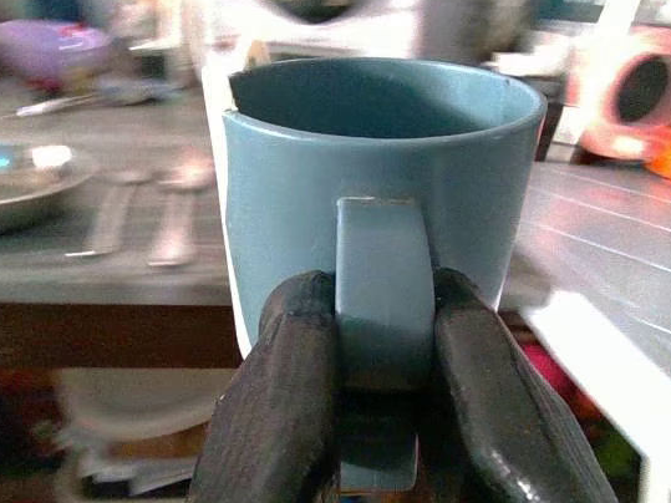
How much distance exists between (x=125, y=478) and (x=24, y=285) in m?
0.537

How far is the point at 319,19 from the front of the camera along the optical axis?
66.4 centimetres

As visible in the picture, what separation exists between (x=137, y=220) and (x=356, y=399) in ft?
1.047

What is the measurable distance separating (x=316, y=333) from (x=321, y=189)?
0.028m

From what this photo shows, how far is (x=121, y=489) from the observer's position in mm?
718

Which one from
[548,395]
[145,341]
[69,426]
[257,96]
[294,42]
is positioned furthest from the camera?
[69,426]

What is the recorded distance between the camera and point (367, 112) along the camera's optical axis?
162 millimetres

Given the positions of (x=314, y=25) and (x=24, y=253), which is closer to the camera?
(x=24, y=253)

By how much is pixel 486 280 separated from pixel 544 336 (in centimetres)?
26.7

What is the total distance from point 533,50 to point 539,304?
0.543 m

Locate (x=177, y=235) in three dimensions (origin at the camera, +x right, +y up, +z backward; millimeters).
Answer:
(-108, 11, -344)

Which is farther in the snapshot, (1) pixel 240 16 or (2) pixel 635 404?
(1) pixel 240 16

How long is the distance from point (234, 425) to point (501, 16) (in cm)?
86.5

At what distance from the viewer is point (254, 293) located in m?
0.116

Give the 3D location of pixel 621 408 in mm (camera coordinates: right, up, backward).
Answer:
(158, -87, -279)

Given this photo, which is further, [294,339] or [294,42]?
[294,42]

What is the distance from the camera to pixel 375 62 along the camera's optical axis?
6.06 inches

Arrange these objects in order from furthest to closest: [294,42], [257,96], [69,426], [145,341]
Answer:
[69,426] → [294,42] → [145,341] → [257,96]

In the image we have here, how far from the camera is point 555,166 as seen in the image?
65.0 centimetres

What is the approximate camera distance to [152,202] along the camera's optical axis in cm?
38.6

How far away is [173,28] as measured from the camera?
0.812 metres

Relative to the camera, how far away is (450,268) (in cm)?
10.0

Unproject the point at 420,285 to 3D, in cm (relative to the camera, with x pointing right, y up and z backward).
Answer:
(1.2, -0.5, -7.5)
